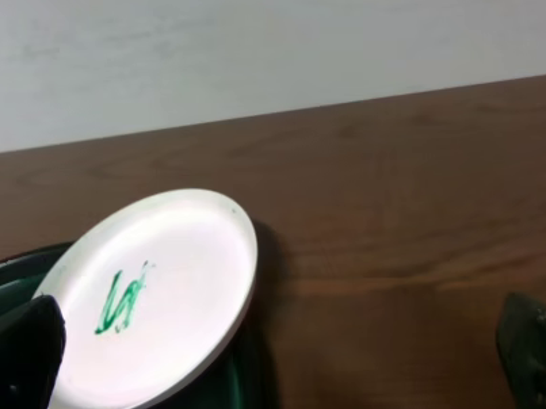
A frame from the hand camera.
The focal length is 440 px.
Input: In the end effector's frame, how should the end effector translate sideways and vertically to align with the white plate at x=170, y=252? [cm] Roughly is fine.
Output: left: 9 and down: 14
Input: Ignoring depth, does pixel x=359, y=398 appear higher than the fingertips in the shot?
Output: no
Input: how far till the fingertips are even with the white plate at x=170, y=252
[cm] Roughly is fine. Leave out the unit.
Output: 23
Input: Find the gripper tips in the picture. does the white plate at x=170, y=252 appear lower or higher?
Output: higher
